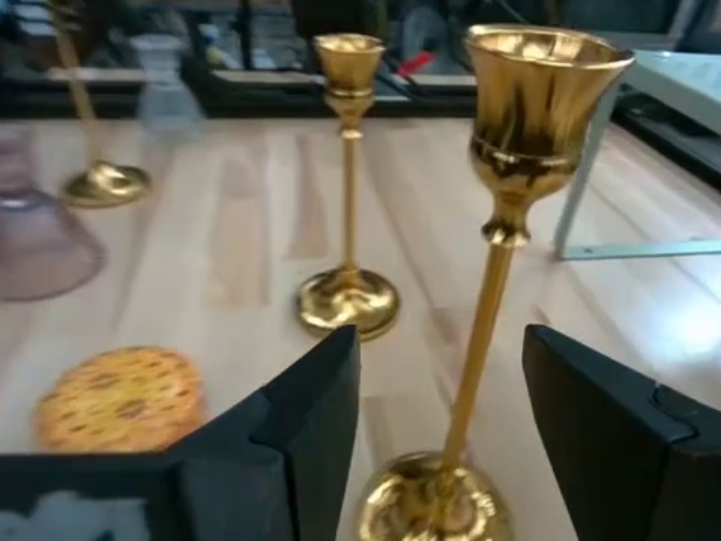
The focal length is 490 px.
Q: What does the arm have to do, in the gripper's frame, to bring its fingertips to the tall gold candlestick at (547, 68)? Answer in meters. Roughly is fine.
A: 0.01 metres right, then 0.06 metres up, then 0.01 metres back
Q: Would the gripper have to move left or right to meet the orange patterned puck?
A: Left
Q: Looking at the wrist feed, should the fingers be moved up or down to point at the orange patterned puck?
A: Down
Q: Please tell me the depth of the orange patterned puck as seen from the camera. Answer in meters. Roughly is fine.
A: 0.20 metres
